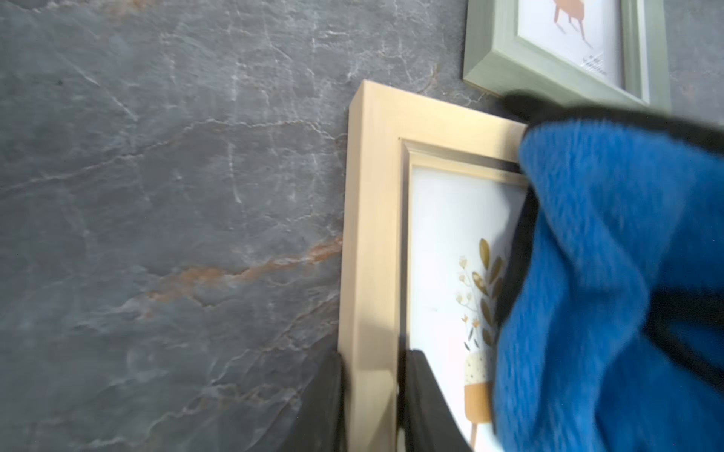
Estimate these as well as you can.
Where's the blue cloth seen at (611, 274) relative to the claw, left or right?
Right
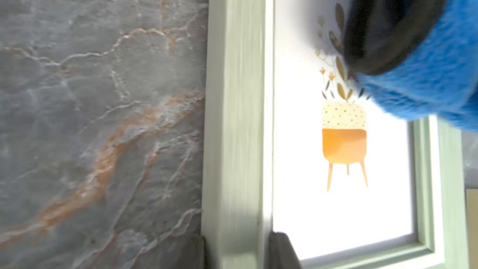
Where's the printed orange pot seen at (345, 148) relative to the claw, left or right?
Right
